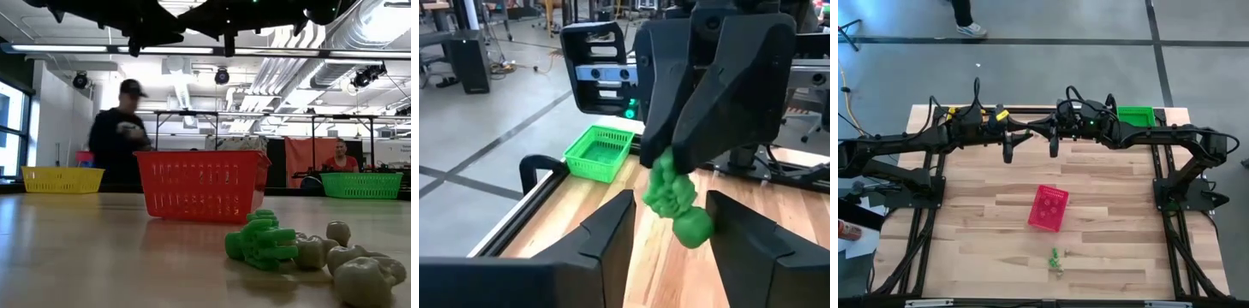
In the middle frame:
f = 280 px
The green trinket located at (674, 204) to the spot at pixel (455, 225), how far? Measure in metres.
Answer: 1.859m
From the camera, how far is the spot at pixel (520, 78)? Measure in metres.
Answer: 3.825m
Estimate the camera's range to the green trinket located at (674, 204). Measure in metres.
Answer: 0.093m
From the camera's viewpoint, is the spot at pixel (622, 71) closer in than the spot at pixel (821, 135)? True or false?
Answer: true
